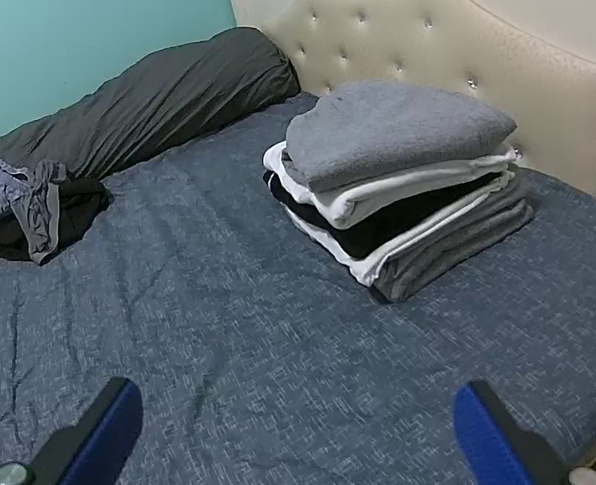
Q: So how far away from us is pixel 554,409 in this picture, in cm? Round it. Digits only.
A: 35
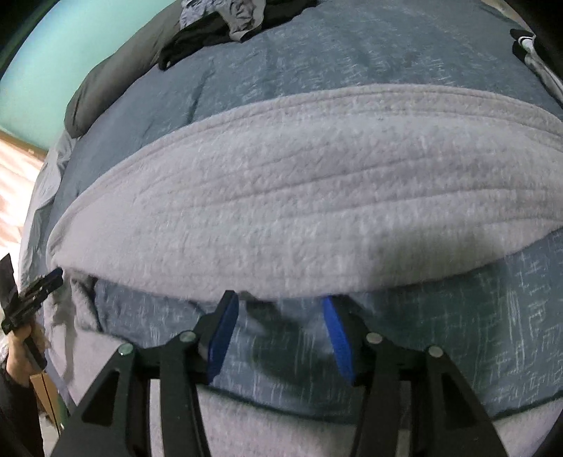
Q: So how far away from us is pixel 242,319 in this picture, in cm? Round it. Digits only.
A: 13
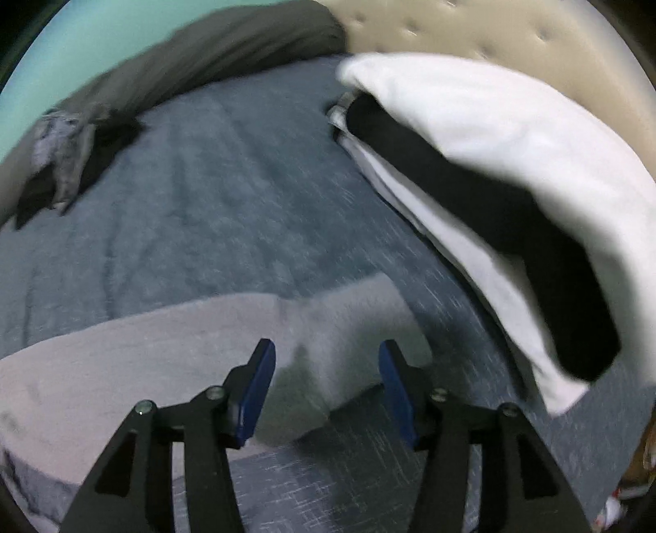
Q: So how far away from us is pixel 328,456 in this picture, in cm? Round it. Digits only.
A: 14
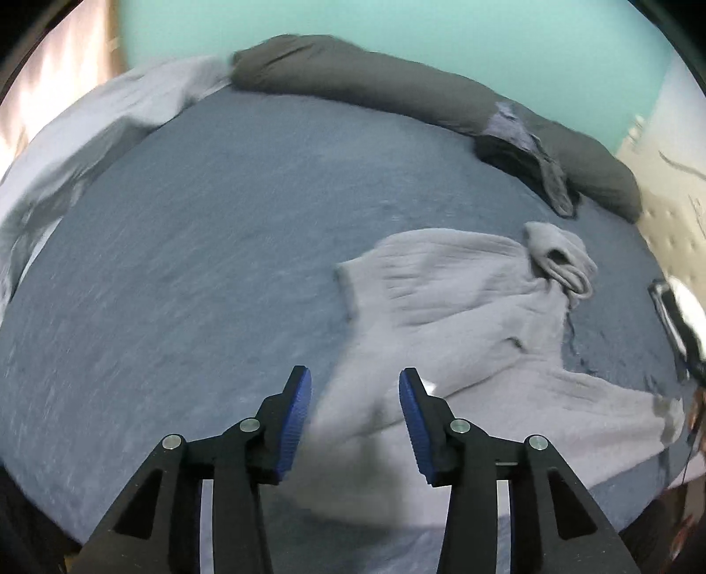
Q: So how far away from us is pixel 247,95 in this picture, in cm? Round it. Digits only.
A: 65
